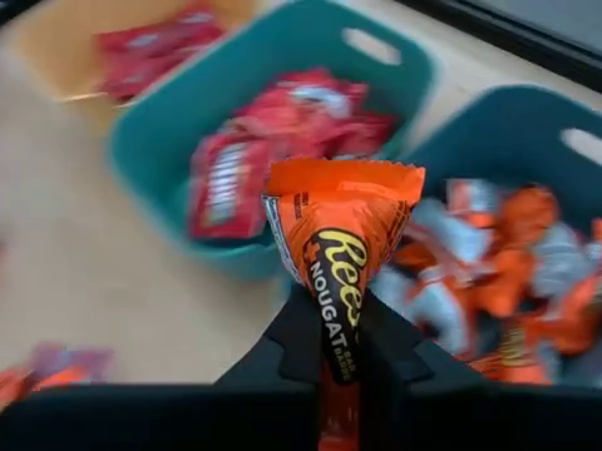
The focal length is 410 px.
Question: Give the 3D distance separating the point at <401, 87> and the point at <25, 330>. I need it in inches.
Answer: 13.0 in

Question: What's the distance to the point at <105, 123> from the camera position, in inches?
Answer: 13.1 in

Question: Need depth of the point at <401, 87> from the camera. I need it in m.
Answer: 0.300 m

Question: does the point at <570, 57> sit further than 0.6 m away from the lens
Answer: no

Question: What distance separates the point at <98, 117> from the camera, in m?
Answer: 0.322 m

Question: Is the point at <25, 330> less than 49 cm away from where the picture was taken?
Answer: yes

